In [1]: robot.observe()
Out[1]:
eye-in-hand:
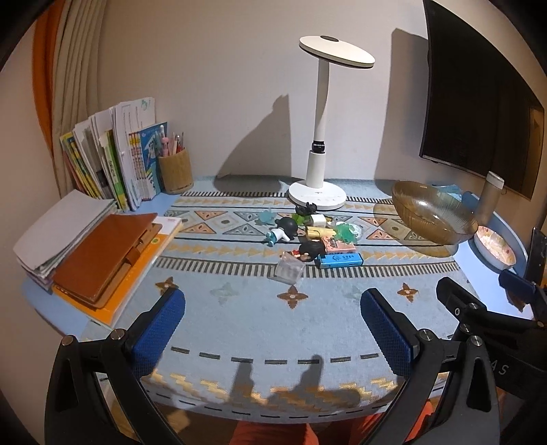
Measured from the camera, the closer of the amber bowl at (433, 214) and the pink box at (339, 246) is the pink box.
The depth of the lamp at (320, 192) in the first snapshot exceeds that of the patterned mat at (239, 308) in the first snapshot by 26.6cm.
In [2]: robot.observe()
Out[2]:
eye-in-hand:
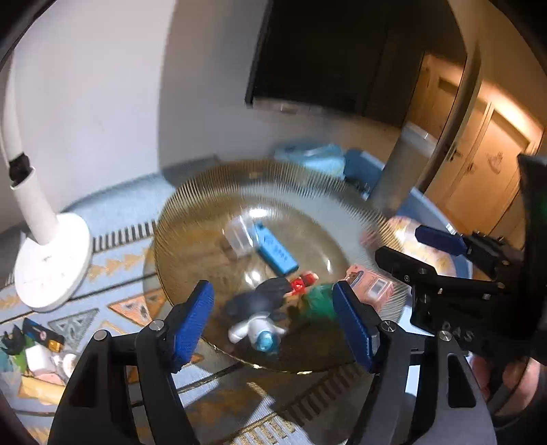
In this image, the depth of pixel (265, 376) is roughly 16.3cm.
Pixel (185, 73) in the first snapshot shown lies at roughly 45.4cm from the camera.
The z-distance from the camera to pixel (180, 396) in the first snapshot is 16.6cm.
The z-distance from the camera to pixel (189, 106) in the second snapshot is 25.5cm.
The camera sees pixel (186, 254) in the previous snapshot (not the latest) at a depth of 36.6cm.
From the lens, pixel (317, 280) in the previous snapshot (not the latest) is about 32.3cm away.
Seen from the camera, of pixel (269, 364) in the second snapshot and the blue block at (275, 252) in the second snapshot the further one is the blue block at (275, 252) in the second snapshot.
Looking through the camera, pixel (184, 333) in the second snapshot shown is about 7.4cm away.
